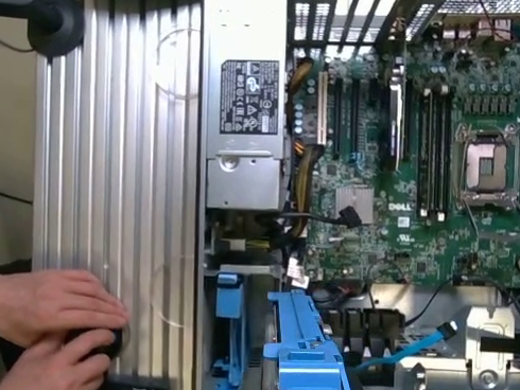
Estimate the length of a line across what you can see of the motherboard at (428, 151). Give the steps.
True span: about 29.4 cm
Edge pixels: (428, 40), (428, 285)
Span in the image = 285 - 40 = 245 px
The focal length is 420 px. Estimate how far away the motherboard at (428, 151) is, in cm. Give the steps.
Distance = focal length * true span / span in the image = 420 * 29.4 / 245 = 50.4 cm
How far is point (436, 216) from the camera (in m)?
0.496
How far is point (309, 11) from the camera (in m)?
0.426
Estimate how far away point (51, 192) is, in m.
0.548
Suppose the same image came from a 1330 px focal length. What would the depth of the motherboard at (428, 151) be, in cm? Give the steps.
Distance = focal length * true span / span in the image = 1330 * 29.4 / 245 = 159.6 cm
